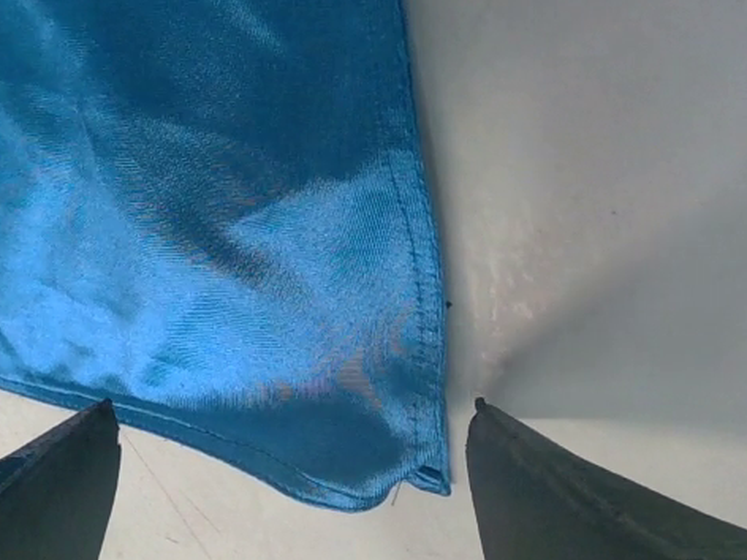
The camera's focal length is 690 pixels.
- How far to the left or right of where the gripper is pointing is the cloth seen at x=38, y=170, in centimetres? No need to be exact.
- 7 centimetres left, approximately.
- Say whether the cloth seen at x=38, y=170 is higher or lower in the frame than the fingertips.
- The cloth seen at x=38, y=170 is higher in the frame.
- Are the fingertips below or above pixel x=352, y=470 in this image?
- In the image, the fingertips are above pixel x=352, y=470.
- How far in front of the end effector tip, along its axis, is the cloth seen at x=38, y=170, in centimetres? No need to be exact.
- Close to 7 centimetres.
